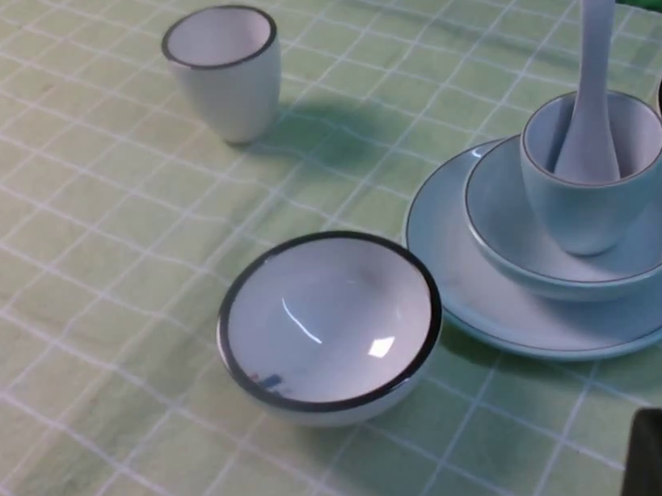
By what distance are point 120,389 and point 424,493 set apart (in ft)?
0.583

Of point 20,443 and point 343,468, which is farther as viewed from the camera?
point 20,443

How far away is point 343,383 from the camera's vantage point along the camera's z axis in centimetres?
37.0

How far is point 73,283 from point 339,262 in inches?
7.07

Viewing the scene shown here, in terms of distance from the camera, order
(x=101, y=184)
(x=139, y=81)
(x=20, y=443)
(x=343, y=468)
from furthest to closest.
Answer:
(x=139, y=81)
(x=101, y=184)
(x=20, y=443)
(x=343, y=468)

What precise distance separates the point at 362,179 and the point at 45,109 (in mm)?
268

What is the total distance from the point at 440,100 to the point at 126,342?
0.280 m

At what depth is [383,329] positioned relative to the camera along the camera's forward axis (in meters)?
0.384

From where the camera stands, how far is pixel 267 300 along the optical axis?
0.391 m

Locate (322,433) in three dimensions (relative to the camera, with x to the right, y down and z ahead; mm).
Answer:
(-5, 96, 378)

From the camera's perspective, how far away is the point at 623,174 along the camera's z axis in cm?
38.1

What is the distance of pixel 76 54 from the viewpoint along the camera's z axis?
650 millimetres

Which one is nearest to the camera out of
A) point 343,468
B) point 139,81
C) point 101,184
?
point 343,468

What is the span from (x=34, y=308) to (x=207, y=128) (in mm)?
180

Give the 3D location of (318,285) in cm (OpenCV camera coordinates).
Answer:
(-0.7, 2.0, 40.1)

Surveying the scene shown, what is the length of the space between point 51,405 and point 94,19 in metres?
0.398

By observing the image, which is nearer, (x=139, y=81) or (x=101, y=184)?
(x=101, y=184)

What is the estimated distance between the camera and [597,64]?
0.363 m

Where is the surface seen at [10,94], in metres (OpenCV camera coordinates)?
(-0.252, -0.122, 0.622)

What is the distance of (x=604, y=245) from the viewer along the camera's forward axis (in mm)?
394

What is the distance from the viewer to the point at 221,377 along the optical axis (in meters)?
0.411

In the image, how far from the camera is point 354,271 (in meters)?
0.398

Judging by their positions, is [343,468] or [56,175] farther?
[56,175]
